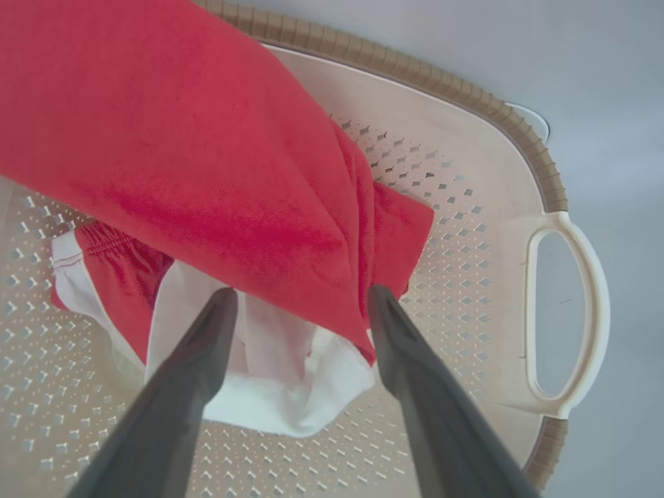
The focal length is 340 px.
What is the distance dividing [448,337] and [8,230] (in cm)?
22.8

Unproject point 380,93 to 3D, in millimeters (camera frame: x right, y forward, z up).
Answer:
(27, 195, 86)

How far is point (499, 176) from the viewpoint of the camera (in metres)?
0.19

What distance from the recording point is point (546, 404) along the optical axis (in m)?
0.15

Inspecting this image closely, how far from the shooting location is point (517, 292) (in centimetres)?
17.9

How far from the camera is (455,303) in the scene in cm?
20.6

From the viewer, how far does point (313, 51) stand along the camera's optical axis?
0.18m

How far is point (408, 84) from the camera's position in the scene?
187mm

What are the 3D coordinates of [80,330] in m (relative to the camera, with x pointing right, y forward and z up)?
(-0.142, 0.175, -0.046)

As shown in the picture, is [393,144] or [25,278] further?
[393,144]

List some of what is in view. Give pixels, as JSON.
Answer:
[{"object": "clothes", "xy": [274, 388]}]

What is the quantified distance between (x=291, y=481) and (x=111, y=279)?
0.14m

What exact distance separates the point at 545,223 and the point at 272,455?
18.3cm

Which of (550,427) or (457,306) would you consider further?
(457,306)

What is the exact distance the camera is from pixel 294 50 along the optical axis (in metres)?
0.18

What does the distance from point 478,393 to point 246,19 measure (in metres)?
0.22

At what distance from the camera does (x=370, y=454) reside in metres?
0.18
